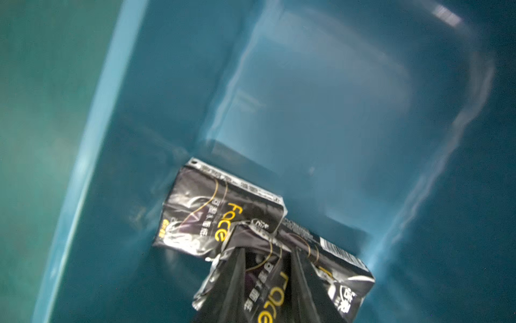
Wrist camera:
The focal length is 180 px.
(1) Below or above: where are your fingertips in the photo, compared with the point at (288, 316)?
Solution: above
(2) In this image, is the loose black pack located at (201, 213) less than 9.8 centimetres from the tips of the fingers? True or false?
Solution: true
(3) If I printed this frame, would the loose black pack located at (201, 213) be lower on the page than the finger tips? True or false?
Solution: false
